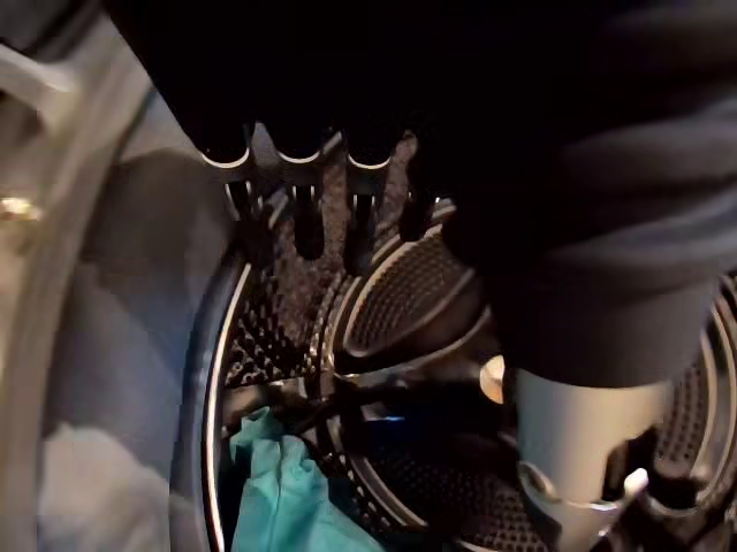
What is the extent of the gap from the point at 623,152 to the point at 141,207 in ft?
0.56

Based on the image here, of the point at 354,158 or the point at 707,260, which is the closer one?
the point at 707,260

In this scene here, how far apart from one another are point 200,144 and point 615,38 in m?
0.11

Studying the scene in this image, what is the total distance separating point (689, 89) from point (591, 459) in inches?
2.32

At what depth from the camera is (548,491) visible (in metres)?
0.07

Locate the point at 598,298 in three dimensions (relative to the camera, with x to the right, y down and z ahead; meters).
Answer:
(0.031, 0.002, 0.049)

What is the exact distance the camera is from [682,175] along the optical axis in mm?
44

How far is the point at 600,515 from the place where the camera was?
0.07 meters

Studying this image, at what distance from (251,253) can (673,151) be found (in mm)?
167

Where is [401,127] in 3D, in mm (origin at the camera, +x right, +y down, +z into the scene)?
(6, -40, 87)

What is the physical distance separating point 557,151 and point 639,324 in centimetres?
2.8

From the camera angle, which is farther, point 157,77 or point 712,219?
point 157,77

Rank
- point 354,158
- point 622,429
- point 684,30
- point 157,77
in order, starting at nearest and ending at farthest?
point 684,30, point 622,429, point 157,77, point 354,158

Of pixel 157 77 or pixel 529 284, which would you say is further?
pixel 157 77

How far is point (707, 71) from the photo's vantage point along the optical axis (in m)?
0.04

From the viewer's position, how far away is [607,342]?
0.05 m

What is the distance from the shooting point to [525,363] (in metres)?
0.06

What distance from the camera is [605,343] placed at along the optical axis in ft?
0.17

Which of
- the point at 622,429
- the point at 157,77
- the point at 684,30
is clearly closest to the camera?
the point at 684,30

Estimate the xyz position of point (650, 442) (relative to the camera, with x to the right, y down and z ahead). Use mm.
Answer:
(49, 28, 63)

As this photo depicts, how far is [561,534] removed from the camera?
0.250ft

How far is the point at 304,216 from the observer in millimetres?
152
